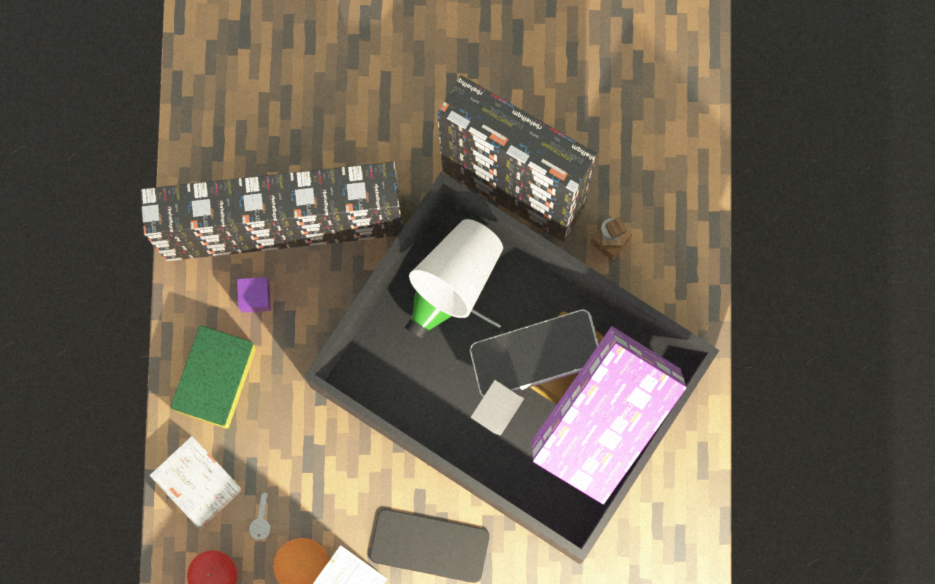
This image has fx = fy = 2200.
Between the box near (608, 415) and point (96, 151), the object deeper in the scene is point (96, 151).
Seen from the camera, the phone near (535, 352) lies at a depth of 9 ft.
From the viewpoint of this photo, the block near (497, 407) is 9 ft away.
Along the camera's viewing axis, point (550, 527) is 9 ft out.
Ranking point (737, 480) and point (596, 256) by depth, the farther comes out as point (737, 480).
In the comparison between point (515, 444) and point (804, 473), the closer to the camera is point (515, 444).
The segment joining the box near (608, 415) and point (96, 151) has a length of 5 ft.
